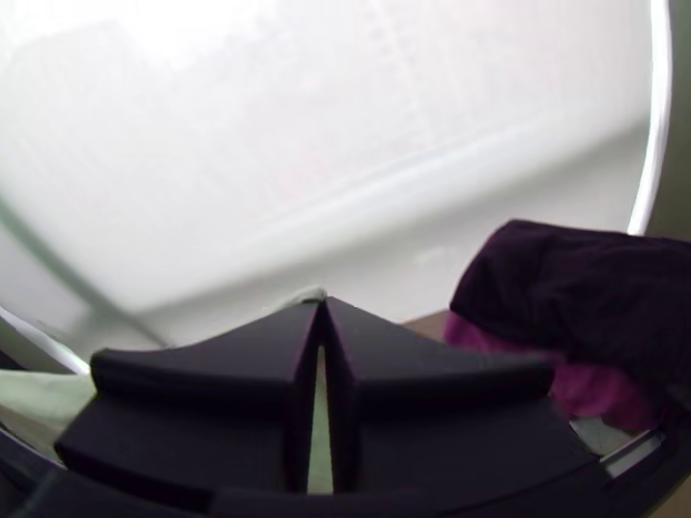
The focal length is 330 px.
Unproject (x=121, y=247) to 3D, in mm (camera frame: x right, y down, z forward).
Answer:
(-419, -9, 517)

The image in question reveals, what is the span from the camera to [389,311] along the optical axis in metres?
0.628

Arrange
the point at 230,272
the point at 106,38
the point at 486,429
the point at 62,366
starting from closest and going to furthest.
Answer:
1. the point at 486,429
2. the point at 106,38
3. the point at 230,272
4. the point at 62,366

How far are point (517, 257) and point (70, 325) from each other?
1.045m

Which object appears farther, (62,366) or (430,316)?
(62,366)

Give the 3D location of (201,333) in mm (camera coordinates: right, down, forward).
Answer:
(-348, 190, 739)

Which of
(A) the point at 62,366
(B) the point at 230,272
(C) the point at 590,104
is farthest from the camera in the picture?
(A) the point at 62,366

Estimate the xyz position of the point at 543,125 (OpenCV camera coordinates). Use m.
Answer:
(0.315, -0.197, 0.417)

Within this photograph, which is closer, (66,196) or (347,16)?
(347,16)

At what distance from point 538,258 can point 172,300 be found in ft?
2.204

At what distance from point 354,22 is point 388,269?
0.426m

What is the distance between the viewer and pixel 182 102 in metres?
0.344

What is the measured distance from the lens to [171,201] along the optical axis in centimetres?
45.8

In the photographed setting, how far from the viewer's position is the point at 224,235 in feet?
1.705

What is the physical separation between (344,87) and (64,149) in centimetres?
43.6

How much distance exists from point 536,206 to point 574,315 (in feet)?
1.160

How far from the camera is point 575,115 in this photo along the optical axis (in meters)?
0.404

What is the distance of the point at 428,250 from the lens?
0.587m

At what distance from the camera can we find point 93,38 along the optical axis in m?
0.248

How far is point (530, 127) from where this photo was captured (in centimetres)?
41.9

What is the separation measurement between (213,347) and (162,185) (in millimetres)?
472

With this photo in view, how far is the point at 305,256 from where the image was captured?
573 mm
